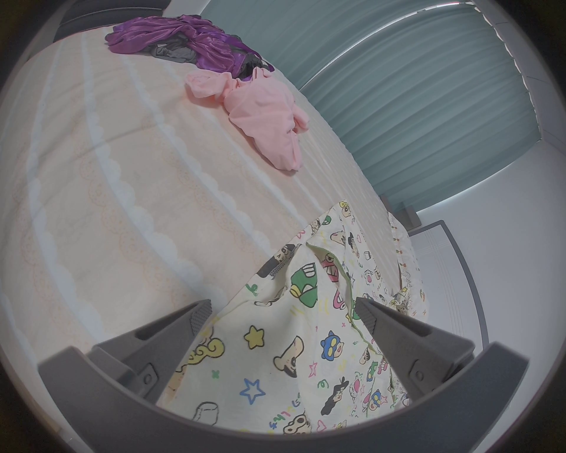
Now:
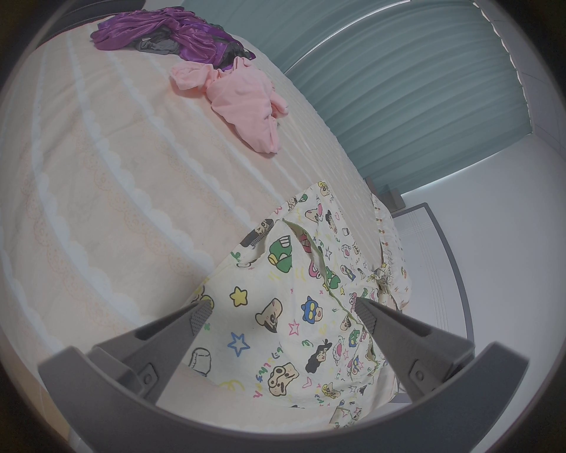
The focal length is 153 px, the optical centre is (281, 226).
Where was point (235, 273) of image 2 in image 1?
[251, 310]
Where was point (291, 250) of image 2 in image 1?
[317, 280]
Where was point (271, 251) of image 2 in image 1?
[293, 282]
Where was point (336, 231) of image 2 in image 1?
[358, 256]
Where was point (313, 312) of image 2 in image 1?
[333, 348]
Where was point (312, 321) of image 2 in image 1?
[331, 358]
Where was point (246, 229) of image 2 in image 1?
[265, 257]
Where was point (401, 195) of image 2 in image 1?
[417, 213]
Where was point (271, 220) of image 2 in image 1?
[292, 246]
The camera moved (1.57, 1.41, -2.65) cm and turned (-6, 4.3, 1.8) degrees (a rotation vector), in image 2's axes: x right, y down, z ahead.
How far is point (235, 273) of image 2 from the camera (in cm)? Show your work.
In image 1: (251, 310)
Lens distortion: too large to triangulate
Estimated depth ~ 15.8 cm
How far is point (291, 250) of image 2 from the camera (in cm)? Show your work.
In image 1: (317, 280)
Lens distortion: small
With the camera's turn undone = (317, 280) rotated by (6, -4.3, -1.8) degrees = (306, 261)
Disparity in x = 306 - 291 = 15 px
Pixels from centre = 306 - 281 = 25 px
Depth = (focal length * move right - pixels from centre * move ahead) / disparity = (153 * 1.57 - 25 * (-2.65)) / 15 = (240.21 - (-66.25)) / 15 = 306.46 / 15 = 20.4 cm
